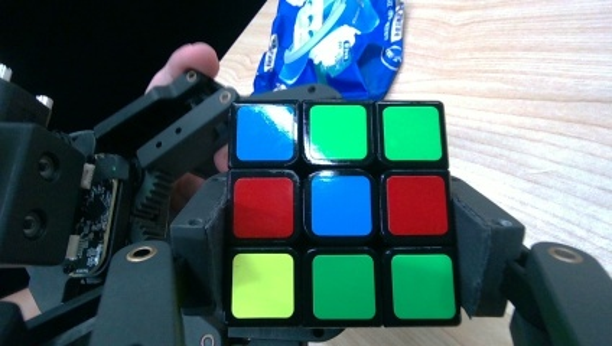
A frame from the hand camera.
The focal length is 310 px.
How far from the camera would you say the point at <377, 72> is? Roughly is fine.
Roughly 24 centimetres from the viewpoint.
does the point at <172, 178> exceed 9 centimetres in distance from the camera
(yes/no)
yes
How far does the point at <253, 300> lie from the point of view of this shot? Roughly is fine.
Estimated at 8 centimetres.
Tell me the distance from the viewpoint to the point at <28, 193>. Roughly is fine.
Close to 9 centimetres.
